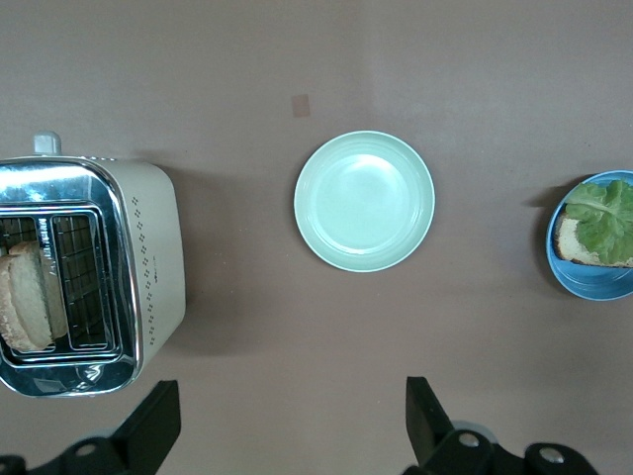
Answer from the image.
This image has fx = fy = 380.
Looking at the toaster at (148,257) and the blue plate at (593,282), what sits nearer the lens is the toaster.
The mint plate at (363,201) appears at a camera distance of 0.557 m.
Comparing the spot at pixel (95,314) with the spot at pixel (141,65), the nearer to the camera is the spot at pixel (95,314).
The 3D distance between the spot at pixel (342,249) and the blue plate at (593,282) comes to 0.403 m.
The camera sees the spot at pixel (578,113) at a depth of 0.560 m.
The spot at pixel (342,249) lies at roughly 0.565 m from the camera.
